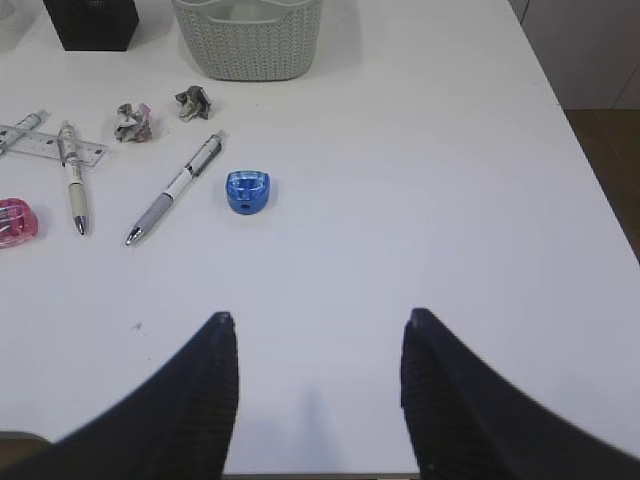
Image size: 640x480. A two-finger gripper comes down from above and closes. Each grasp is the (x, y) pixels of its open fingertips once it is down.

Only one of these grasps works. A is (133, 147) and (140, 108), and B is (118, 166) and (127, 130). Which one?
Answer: A

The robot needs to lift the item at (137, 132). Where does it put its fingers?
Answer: [[103, 126], [168, 129]]

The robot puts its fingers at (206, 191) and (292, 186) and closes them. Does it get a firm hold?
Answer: Yes

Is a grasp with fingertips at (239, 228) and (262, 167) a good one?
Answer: Yes

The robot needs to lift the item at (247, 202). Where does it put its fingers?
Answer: [[215, 195], [282, 196]]

